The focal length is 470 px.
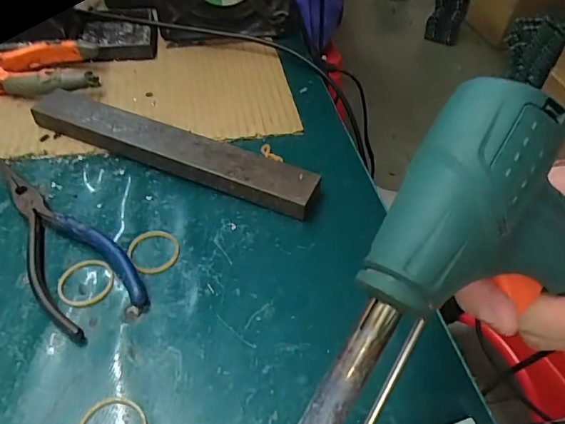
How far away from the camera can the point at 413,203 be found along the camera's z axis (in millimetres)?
164

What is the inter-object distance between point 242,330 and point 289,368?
0.032 m

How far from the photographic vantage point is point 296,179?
0.983 ft

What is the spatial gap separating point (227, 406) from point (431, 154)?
0.469ft

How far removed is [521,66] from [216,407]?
2015mm

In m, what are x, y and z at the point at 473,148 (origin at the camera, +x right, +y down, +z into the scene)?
(0.063, -0.021, 0.155)

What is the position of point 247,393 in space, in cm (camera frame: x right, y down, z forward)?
(-1.6, 8.4, 22.0)

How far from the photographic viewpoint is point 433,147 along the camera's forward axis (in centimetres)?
16.4

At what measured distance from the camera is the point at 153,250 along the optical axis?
0.909ft

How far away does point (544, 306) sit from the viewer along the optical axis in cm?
19.6

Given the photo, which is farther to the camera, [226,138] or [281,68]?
[281,68]

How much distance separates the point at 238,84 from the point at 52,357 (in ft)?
0.812

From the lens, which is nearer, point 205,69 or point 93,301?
point 93,301

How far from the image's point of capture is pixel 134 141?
0.318m

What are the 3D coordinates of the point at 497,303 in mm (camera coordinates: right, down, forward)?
(82, 35, 180)

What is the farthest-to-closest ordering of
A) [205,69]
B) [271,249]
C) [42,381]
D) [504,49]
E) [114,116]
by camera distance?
1. [504,49]
2. [205,69]
3. [114,116]
4. [271,249]
5. [42,381]

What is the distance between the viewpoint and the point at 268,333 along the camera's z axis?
24.2cm

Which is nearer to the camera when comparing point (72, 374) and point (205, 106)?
point (72, 374)

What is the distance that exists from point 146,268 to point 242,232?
6.0 centimetres

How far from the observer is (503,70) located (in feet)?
6.366

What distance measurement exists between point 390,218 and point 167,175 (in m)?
0.195

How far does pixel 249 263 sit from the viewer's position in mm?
273

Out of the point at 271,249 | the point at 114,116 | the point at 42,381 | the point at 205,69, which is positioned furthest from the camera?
the point at 205,69
